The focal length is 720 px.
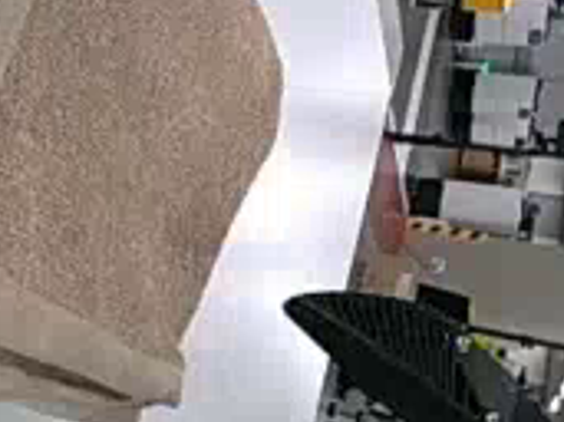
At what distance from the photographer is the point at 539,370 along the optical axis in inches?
278.40

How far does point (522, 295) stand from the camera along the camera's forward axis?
5.643m

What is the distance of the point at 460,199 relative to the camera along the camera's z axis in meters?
6.655

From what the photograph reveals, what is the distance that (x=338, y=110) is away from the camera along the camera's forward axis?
68.9cm

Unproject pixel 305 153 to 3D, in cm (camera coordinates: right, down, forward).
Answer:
(1.8, -4.9, 60.6)

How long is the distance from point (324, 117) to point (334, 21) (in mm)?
85

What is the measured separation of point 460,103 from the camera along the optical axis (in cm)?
749.3

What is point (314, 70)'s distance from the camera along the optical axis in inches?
23.35

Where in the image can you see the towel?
[133, 84]

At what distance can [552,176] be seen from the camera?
7.446 meters

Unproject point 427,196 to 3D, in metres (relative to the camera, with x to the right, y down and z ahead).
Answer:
(1.300, -0.147, 6.738)

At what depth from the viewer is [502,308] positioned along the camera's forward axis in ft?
18.540
